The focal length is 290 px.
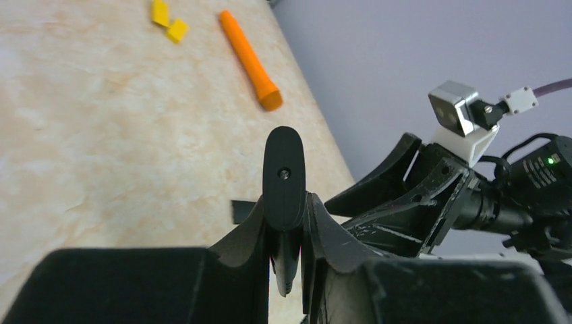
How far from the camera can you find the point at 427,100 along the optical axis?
74.2 cm

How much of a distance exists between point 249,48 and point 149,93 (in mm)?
262

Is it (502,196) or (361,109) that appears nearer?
(502,196)

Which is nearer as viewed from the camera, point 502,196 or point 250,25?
point 502,196

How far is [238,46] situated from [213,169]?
0.293 meters

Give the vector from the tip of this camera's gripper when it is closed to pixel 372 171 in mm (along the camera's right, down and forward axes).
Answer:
(86, -9, 157)

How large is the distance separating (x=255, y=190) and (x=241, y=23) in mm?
417

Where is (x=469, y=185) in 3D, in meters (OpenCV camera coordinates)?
(0.152, 0.020, 0.247)

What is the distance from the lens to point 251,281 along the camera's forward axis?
0.239 feet

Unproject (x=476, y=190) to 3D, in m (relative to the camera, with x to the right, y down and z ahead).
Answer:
(0.182, 0.028, 0.283)

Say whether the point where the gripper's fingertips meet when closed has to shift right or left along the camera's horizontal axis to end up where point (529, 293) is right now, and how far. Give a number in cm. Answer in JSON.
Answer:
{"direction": "right", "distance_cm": 2.7}

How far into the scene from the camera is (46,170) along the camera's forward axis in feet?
0.981

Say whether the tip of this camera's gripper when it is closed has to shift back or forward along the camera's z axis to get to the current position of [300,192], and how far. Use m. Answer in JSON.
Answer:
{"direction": "back", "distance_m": 0.050}

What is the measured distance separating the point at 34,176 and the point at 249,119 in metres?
0.354

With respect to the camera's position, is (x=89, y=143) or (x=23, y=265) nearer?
(x=23, y=265)

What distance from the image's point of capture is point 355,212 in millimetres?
310

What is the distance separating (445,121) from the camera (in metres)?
0.273

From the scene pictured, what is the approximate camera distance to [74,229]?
11.80 inches

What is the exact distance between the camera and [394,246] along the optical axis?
0.273 m

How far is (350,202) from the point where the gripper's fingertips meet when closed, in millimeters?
169

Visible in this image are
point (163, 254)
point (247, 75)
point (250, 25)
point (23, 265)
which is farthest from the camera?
point (250, 25)

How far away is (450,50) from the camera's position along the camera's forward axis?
688 millimetres

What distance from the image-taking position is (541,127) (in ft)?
2.097

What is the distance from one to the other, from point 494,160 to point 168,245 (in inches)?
15.22

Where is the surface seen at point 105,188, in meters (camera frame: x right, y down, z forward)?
(-0.215, 0.031, 0.336)

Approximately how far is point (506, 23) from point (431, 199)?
1.992 ft

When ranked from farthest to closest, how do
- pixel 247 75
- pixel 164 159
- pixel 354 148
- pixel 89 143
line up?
pixel 354 148, pixel 247 75, pixel 164 159, pixel 89 143
